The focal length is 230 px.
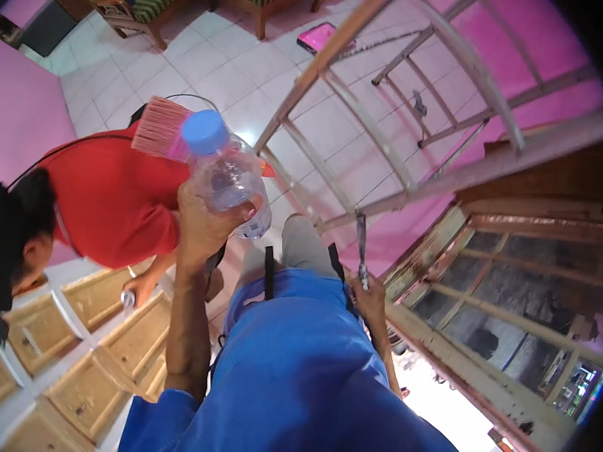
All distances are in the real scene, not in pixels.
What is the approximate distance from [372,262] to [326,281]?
0.58m

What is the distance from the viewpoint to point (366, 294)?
1.336 feet

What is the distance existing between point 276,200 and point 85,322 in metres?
1.06

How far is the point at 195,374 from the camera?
26.0 centimetres

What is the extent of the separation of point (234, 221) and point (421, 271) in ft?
2.85

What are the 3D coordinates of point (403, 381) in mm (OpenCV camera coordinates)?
(700, 1003, 1157)

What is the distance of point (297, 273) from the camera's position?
526 mm

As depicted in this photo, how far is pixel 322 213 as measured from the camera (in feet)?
4.13

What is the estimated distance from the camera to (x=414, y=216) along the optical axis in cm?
111.5

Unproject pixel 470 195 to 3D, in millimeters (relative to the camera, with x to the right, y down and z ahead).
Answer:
(776, -140, 850)

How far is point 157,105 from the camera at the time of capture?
0.560ft

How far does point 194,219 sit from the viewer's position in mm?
225

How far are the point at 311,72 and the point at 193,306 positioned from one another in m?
0.56

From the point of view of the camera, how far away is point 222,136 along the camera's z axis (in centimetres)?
14.8

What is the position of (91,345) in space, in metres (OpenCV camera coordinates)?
(-0.618, 0.360, 0.405)

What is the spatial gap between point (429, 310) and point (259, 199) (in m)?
1.25

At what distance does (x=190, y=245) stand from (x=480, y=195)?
46.54 inches

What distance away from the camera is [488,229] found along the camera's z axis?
978 millimetres
